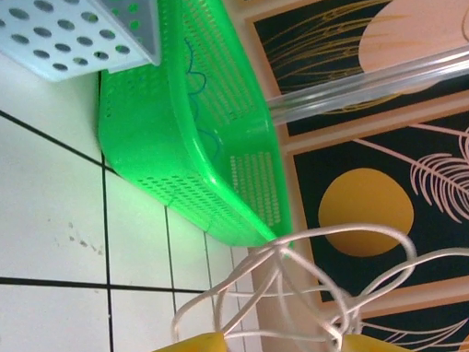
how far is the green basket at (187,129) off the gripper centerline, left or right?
6.3 cm left
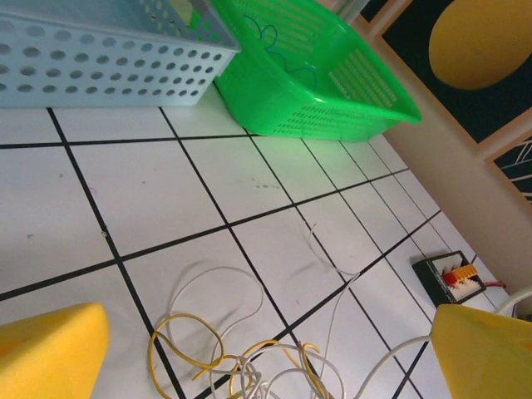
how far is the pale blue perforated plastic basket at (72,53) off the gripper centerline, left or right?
13.1 cm left
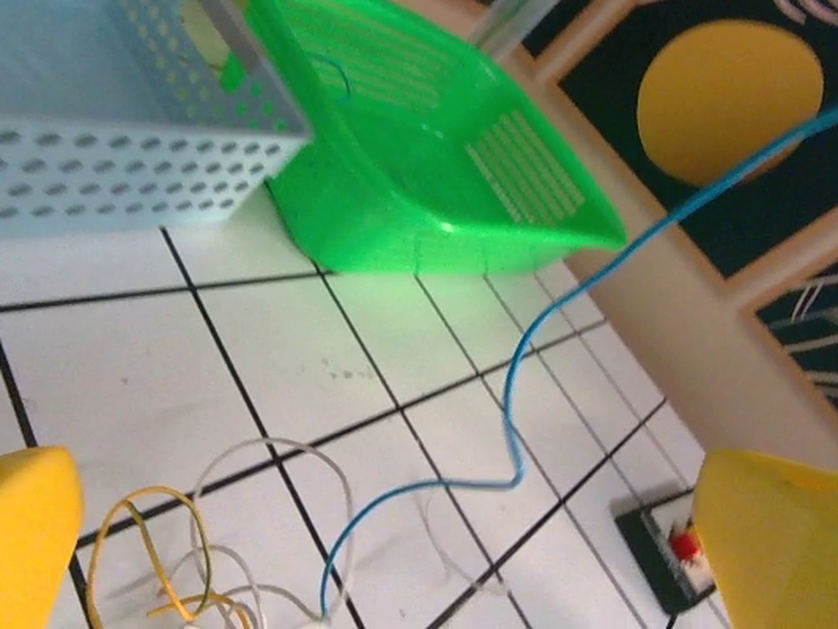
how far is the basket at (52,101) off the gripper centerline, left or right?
18.4 cm left
